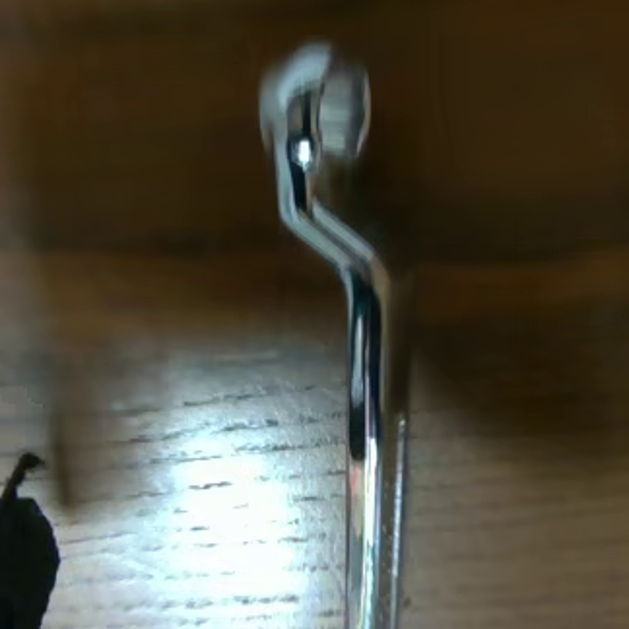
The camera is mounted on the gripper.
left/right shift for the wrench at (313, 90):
0.5 centimeters to the left
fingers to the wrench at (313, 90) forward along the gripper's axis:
1.9 centimeters
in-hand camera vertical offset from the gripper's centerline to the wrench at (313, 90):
6.4 centimeters up
